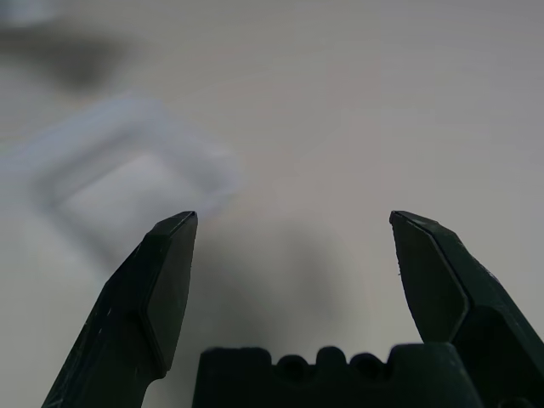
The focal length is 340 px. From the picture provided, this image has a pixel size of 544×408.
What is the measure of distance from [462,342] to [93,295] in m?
0.17

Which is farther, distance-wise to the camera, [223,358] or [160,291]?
[160,291]

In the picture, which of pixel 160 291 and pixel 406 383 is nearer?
pixel 406 383

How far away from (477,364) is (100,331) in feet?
0.28

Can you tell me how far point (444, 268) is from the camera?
8.8cm

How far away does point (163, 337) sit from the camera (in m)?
0.08

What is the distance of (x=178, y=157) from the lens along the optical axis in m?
0.25

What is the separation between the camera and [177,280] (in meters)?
0.10

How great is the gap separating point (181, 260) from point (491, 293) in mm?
82

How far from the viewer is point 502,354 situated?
0.07m

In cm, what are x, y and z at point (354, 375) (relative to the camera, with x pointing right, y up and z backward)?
(1.5, -2.9, -5.7)

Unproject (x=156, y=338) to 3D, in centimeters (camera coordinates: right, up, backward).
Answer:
(-2.6, -3.2, -7.8)

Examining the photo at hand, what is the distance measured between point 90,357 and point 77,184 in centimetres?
19.6

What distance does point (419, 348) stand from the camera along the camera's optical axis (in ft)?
0.20

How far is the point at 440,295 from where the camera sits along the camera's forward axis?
0.291ft

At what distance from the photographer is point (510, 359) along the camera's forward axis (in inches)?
2.68

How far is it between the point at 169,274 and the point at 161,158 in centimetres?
17.2

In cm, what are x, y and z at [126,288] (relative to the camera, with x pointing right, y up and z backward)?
(-3.3, -2.0, -7.8)

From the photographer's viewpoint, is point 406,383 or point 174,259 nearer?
point 406,383

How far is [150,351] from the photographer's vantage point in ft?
0.26
